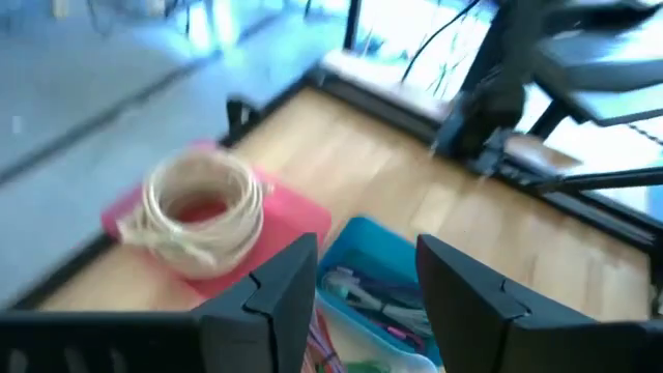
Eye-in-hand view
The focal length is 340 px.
From the viewpoint of this photo, the spot at <236, 248> is 42.2cm away.
In this image, the depth of the spot at <381, 203> is roughly 56.8cm.
Weighing the spot at <505, 303> against the spot at <531, 217> for camera distance, the nearer is the spot at <505, 303>.
By my estimate, the spot at <22, 82> is 184.9cm from the camera.
The camera depth at the spot at <639, 219> is 58.5cm.
The vector from the spot at <197, 244> to the spot at <22, 82> has a length of 225.7cm.
From the lens, the spot at <197, 244> is about 38.1cm away.
